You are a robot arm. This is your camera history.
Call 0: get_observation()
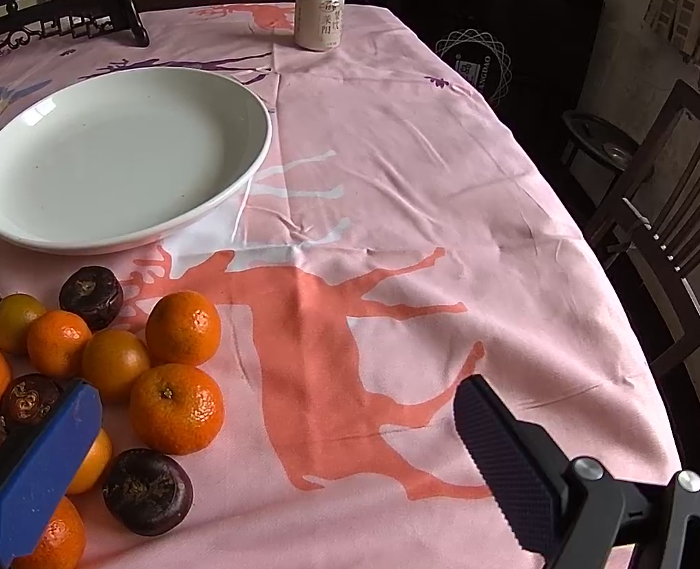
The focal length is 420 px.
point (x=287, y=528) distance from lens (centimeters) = 16.5
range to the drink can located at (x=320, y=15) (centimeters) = 46.1
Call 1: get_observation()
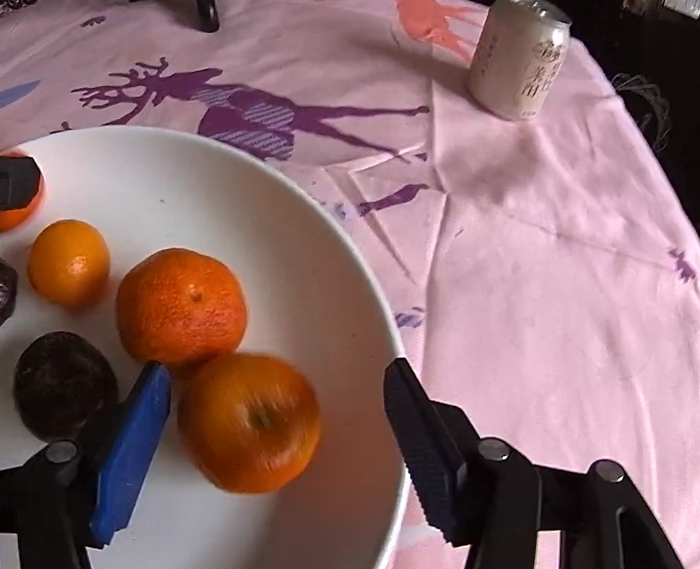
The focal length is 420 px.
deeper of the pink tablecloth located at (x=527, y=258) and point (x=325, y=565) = pink tablecloth located at (x=527, y=258)
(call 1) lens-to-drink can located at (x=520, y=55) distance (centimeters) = 24.2
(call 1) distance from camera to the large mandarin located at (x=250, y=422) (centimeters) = 11.3
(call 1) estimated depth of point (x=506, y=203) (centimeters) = 22.0
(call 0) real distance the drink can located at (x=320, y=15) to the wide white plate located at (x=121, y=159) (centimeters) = 32.7
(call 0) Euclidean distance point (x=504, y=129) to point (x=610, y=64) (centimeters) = 124.6
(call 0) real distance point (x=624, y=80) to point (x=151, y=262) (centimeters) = 159.6
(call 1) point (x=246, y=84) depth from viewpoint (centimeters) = 25.3
